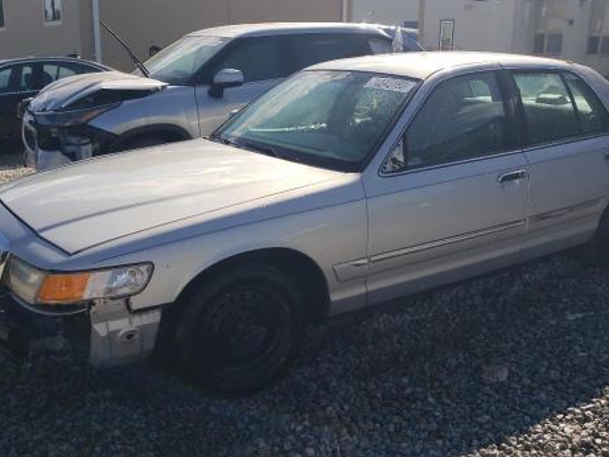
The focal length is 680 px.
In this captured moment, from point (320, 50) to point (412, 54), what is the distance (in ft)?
8.79

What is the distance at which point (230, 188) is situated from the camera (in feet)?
10.9

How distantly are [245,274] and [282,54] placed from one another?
13.8 ft

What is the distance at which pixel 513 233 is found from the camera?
4044 mm

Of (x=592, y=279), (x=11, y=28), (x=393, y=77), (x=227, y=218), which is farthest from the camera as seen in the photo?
(x=11, y=28)

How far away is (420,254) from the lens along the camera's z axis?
12.0 feet

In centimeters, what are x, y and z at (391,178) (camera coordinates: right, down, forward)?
(45, -25, 351)

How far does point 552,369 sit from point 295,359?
138 centimetres

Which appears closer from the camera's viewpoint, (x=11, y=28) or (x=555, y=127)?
(x=555, y=127)

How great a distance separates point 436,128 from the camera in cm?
377

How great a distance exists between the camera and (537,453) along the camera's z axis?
293 centimetres

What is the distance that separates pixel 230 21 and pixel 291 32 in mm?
11310

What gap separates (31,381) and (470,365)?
7.49ft

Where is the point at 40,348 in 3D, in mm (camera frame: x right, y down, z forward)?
(-1131, 512, 2938)

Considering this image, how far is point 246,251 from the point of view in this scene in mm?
3079

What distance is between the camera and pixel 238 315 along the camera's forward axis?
125 inches

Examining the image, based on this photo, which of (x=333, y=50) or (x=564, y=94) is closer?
(x=564, y=94)

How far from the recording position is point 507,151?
401 centimetres

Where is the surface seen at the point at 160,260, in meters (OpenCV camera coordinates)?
(-0.60, 0.14, 2.88)

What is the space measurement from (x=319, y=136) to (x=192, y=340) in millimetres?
1426

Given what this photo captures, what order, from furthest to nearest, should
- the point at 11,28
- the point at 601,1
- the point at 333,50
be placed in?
the point at 601,1 > the point at 11,28 > the point at 333,50

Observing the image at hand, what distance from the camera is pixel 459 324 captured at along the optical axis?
4.16m
